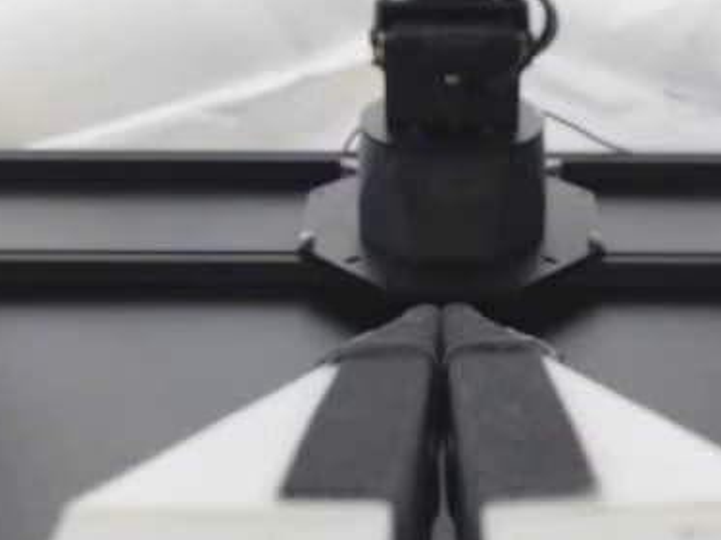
1. From the camera, how far is the point at 35,116?
roughly 1.045 m
2. How far is the point at 525,316 from where the picture was taken?
roughly 0.742 m
3. Distance, the point at 381,135 to the point at 237,98?
roughly 0.349 m
4. 0.5 m: is the point at 352,33 farther than that from the camera?
yep
5. Tell me the distance between the camera and the point at 381,135.
roughly 0.742 m
